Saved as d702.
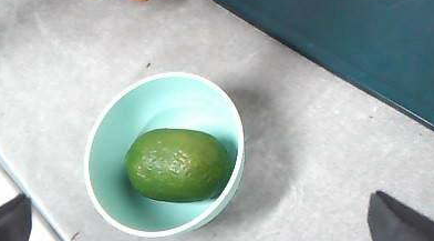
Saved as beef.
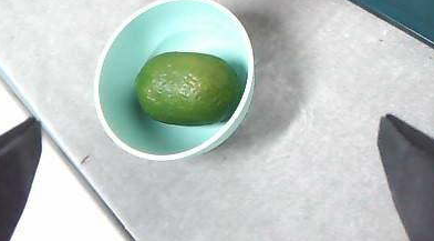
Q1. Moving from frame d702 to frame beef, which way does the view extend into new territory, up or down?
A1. down

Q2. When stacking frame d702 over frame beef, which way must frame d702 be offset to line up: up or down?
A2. up

